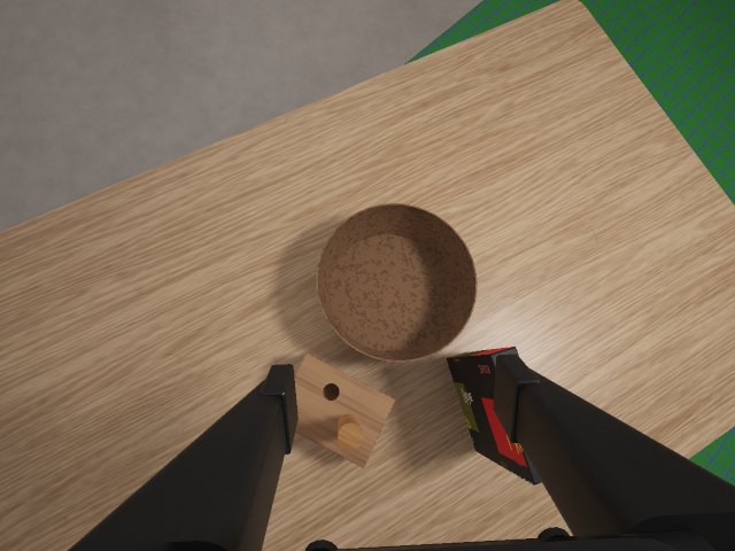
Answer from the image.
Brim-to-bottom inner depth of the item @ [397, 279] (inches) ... 1.6
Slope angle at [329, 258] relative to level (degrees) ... 80
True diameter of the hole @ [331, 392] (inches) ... 0.4
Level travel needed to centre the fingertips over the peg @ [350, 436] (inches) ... 1.2
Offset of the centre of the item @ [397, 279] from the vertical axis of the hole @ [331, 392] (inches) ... 3.3
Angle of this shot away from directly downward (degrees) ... 14
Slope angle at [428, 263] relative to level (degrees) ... 1
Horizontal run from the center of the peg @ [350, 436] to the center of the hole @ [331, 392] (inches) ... 0.9
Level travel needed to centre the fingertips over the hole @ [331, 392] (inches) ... 0.9
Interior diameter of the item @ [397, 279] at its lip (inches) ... 4.1
